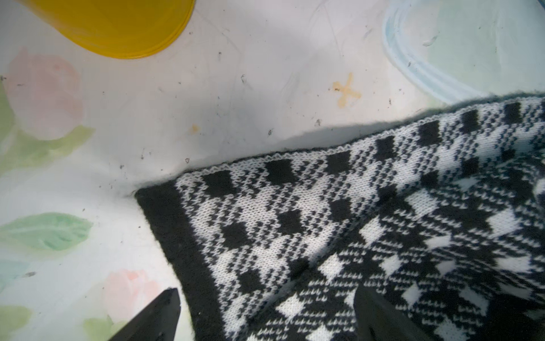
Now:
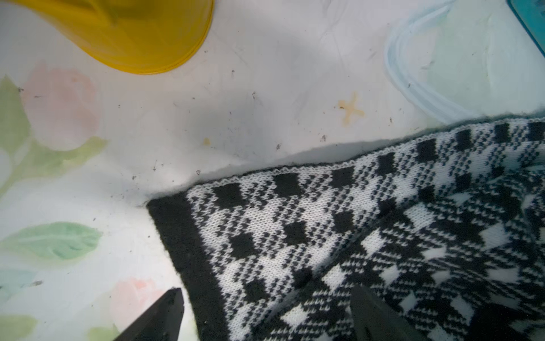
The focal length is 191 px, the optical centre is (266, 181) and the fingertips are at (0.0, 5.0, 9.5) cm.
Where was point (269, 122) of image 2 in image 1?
[259, 106]
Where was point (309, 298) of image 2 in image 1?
[305, 288]
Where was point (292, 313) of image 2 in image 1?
[287, 303]
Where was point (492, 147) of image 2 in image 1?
[501, 129]
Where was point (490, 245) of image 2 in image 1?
[498, 232]
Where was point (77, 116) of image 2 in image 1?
[62, 104]
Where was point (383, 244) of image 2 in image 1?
[383, 233]
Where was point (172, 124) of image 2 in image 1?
[158, 111]
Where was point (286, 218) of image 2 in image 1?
[280, 207]
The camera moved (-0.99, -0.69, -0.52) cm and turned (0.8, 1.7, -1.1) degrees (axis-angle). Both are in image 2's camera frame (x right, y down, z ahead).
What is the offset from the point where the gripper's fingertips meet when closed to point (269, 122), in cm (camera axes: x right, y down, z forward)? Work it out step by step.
In image 1: (259, 106)
Lens distortion: small
With the camera's turn undone = (259, 106) rotated by (-0.8, -1.7, 1.1) degrees = (255, 109)
Disparity in x = 255 - 269 = -14 px
Pixels from centre = 255 - 266 = -11 px
Depth = (focal length * move right - pixels from centre * move ahead) / disparity = (191 * (-0.99) - (-11) * (-0.52)) / (-14) = (-189.09 - 5.72) / (-14) = -194.81 / (-14) = 13.9 cm
Right of the camera ≈ 0.2 cm
Down from the camera ≈ -4.0 cm
From the fingertips = (right, down, depth) - fingertips = (0.2, -4.0, 13.9) - (0.0, 5.0, 9.5) = (0.2, -9.0, 4.4) cm
Between the fingers? no
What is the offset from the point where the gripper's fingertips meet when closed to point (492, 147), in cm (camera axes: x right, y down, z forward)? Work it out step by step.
In image 1: (501, 129)
Lens distortion: small, but non-square pixels can throw off triangulation
Estimated depth ≈ 17.3 cm
Right of the camera = (x - centre x) * depth / focal length = (492 - 266) * 17.3 / 191 = 20.5 cm
Down from the camera = (y - centre y) * depth / focal length = (147 - 181) * 17.3 / 191 = -3.1 cm
From the fingertips = (right, down, depth) - fingertips = (20.5, -3.1, 17.3) - (0.0, 5.0, 9.5) = (20.5, -8.1, 7.8) cm
Between the fingers? no
